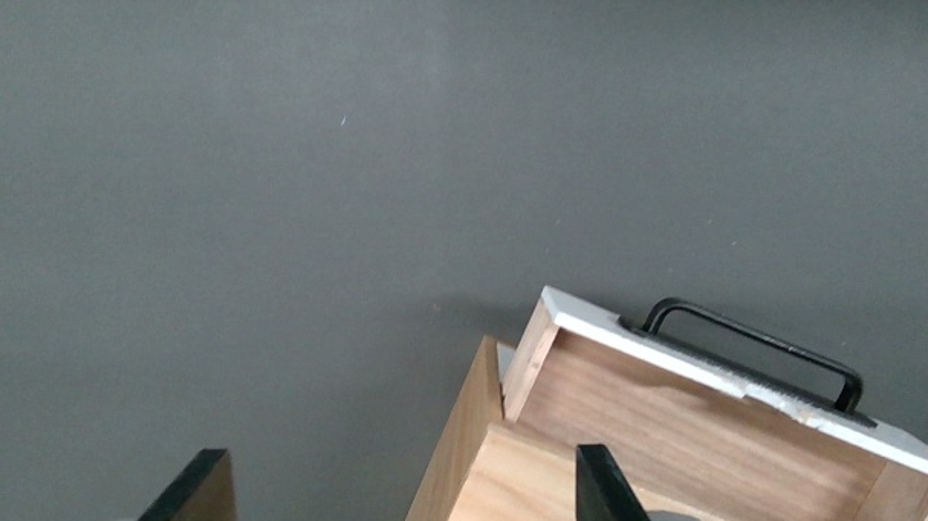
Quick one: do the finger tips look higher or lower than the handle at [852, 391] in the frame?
In the frame, the finger tips appear lower than the handle at [852, 391].
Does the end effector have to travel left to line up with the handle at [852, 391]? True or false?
False.
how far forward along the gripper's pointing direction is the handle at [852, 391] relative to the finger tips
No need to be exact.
Roughly 0.27 m ahead of the tips.
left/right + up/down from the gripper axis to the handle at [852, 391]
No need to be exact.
The gripper should go 0.32 m right and 0.06 m down.
